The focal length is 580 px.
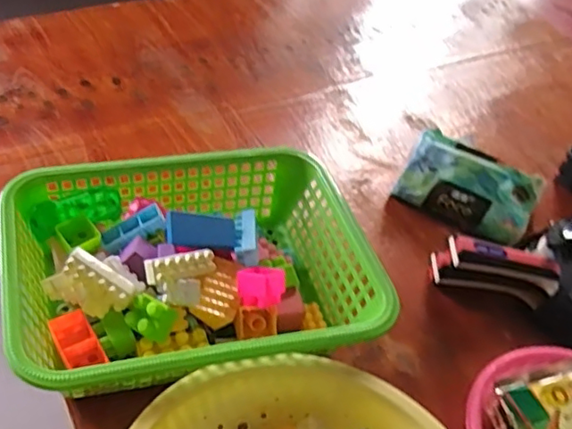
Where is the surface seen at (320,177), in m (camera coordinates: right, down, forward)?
(0.030, -0.034, 0.570)

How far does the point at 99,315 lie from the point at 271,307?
14.3 centimetres

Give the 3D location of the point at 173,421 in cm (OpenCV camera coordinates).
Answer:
(-7.9, 14.6, 39.4)

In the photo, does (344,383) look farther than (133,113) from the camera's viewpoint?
No

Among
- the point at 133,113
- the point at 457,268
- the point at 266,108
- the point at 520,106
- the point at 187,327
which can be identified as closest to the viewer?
the point at 187,327

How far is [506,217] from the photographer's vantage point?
2.085 feet

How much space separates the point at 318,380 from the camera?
436 millimetres

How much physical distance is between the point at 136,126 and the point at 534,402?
495mm

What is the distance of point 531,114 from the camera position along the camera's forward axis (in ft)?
2.801

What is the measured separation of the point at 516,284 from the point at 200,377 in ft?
1.067

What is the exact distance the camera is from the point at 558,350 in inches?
19.77

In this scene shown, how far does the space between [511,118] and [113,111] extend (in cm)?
52.1

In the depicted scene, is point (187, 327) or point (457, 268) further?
point (457, 268)

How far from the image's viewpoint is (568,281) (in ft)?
1.883

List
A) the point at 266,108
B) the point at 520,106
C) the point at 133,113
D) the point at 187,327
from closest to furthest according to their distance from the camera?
the point at 187,327 < the point at 133,113 < the point at 266,108 < the point at 520,106

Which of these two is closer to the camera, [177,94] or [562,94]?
[177,94]

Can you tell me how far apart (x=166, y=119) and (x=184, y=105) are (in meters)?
0.035

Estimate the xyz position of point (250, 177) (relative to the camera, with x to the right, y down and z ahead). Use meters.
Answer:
(-0.037, -0.036, 0.579)

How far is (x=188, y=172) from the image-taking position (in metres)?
0.550

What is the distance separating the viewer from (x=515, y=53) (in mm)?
957

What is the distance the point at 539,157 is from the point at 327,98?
0.269 m

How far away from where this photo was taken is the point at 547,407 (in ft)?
1.484

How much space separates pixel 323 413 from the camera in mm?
442
